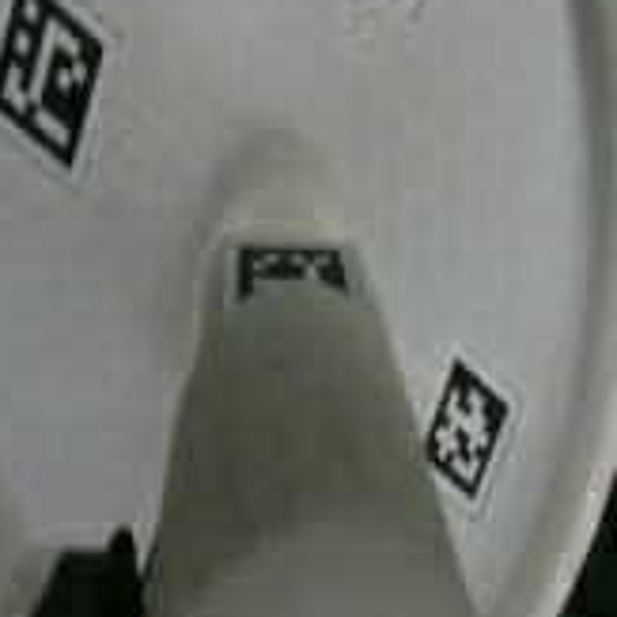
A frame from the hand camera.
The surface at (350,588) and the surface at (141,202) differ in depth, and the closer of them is the surface at (350,588).
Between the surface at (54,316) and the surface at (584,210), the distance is 14.3 cm.
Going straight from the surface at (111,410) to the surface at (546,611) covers 13.1 cm.
